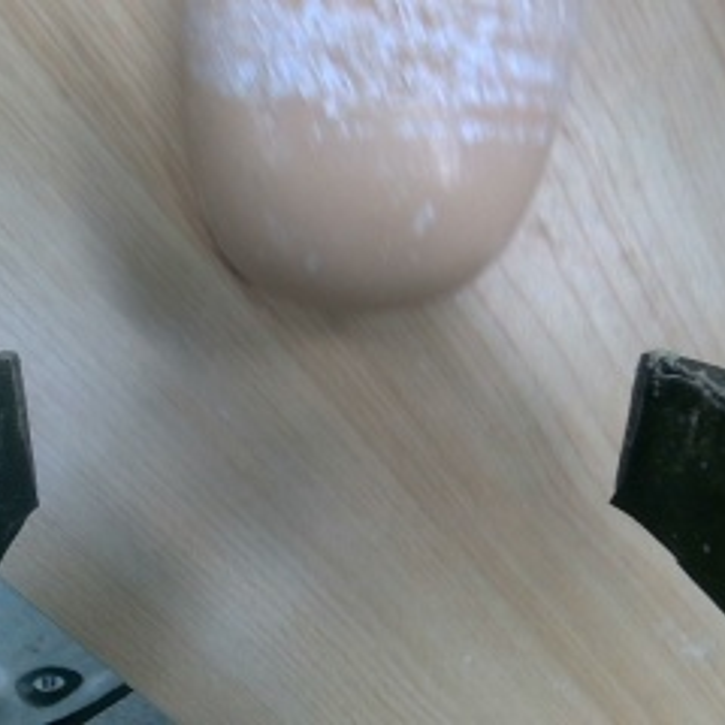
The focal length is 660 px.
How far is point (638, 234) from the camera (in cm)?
12.3
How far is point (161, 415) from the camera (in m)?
0.132
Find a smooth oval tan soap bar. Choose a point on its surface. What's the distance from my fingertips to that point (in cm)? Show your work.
Where the fingertips would meet: pixel (340, 400), depth: about 11.2 cm
Smooth oval tan soap bar: pixel (373, 104), depth: about 8.8 cm
Forward = object depth - fingertip depth = 8.8 - 11.2 = -2.4 cm
Right of the fingertips: about 0.2 cm
Down from the fingertips: about -4.1 cm
Straight-line distance = sqrt(forward^2 + right^2 + down^2) = sqrt((-2.4)^2 + 0.2^2 + (-4.1)^2) = 4.8 cm
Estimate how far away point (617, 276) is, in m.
0.125
